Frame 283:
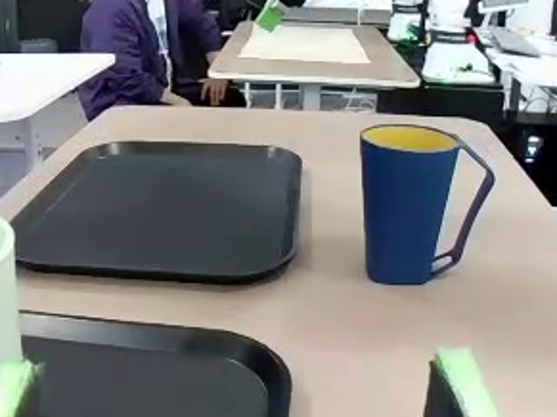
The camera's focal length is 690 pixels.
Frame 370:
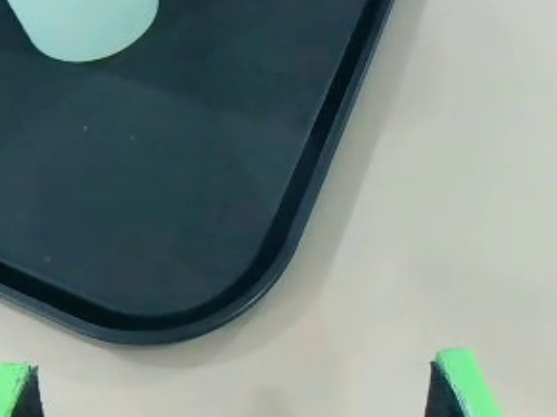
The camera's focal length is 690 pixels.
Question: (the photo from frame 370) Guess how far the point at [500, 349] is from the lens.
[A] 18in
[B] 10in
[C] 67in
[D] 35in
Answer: B

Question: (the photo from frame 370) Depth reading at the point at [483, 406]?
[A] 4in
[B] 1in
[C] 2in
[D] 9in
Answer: A

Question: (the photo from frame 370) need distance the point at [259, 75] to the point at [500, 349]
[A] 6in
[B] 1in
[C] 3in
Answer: A

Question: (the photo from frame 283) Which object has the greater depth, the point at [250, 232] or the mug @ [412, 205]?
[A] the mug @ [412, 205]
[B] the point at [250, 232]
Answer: B

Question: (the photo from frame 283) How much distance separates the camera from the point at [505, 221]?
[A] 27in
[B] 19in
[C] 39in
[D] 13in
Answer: A

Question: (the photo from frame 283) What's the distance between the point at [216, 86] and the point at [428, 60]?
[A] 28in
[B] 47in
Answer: A

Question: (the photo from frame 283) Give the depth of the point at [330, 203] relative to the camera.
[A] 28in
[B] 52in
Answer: A

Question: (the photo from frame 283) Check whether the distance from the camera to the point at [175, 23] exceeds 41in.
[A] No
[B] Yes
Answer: B

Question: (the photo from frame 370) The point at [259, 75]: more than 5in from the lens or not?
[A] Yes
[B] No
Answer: A

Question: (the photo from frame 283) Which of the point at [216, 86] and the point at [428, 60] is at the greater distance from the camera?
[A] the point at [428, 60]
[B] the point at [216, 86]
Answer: B

